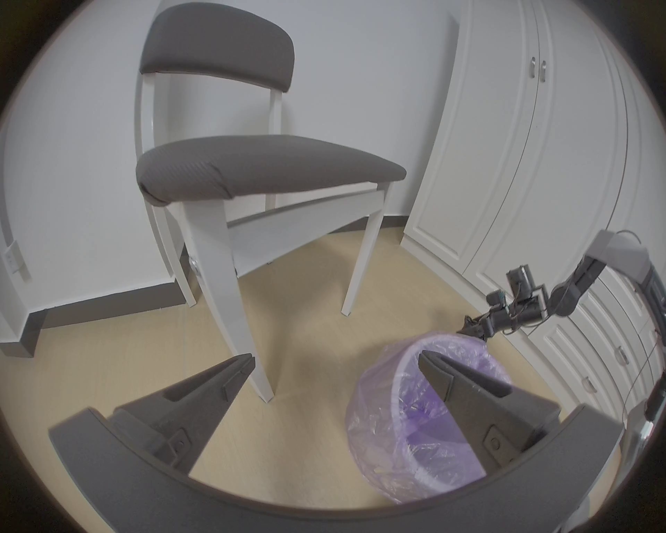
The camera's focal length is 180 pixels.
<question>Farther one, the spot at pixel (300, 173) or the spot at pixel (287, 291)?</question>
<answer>The spot at pixel (287, 291)</answer>
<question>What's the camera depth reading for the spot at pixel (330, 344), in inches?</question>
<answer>18.5 inches</answer>
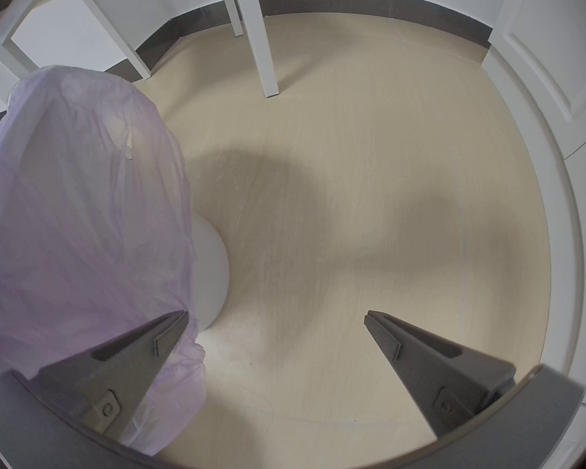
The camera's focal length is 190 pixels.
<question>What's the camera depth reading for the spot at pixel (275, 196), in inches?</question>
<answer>10.2 inches</answer>
